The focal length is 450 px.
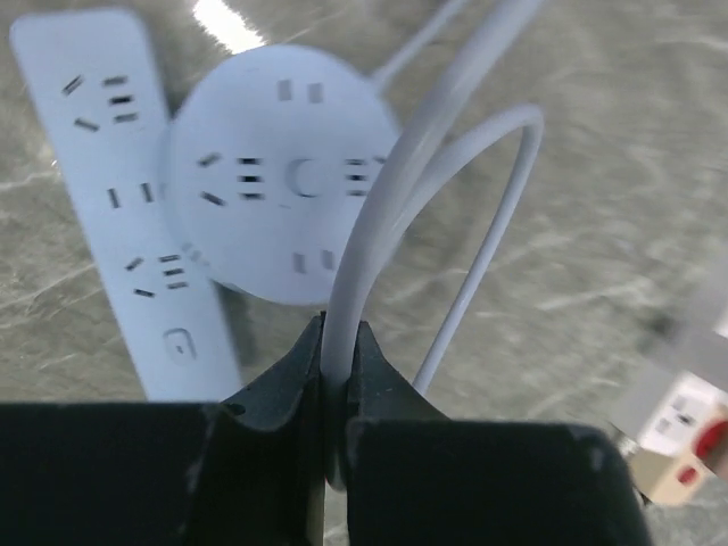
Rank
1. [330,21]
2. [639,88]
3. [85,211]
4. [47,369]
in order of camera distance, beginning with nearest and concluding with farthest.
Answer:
[85,211]
[330,21]
[47,369]
[639,88]

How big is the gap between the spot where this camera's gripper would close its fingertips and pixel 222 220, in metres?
0.059

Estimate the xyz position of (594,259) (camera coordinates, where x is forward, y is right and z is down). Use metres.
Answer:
(0.281, 0.147, -0.010)

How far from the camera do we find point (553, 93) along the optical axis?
0.234 m

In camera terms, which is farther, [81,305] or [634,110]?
[634,110]

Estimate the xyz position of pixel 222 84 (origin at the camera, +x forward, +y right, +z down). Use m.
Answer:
(0.147, -0.046, -0.064)

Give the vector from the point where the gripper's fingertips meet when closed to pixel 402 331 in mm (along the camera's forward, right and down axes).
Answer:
(115, 29, 15)

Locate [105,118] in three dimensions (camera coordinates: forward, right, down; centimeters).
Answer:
(16.3, -9.5, -5.8)

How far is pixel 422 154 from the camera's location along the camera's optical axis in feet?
0.307

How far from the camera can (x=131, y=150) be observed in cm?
16.9

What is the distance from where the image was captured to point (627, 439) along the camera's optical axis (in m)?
0.338

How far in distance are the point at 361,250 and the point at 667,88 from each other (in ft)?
0.819

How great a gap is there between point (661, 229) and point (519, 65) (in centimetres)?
15.1

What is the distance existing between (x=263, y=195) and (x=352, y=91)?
49 mm

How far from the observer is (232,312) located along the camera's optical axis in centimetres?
23.4

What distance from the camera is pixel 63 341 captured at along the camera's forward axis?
0.712 feet

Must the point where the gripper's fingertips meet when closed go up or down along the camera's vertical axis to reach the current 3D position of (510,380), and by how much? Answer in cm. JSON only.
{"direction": "down", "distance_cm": 5.3}

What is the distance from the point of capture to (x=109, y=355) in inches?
8.87

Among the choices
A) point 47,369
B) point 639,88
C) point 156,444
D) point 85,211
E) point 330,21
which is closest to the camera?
point 156,444

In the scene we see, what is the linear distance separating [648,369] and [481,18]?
10.50 inches

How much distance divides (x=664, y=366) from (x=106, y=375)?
1.169 ft

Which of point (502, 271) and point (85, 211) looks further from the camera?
point (502, 271)

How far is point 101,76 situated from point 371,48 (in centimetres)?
11.3

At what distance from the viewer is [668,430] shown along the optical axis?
1.032 feet

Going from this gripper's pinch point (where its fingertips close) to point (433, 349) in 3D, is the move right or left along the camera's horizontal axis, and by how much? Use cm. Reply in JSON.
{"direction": "right", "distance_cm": 4.9}

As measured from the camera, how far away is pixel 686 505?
41.3cm

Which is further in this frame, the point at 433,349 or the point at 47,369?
the point at 433,349
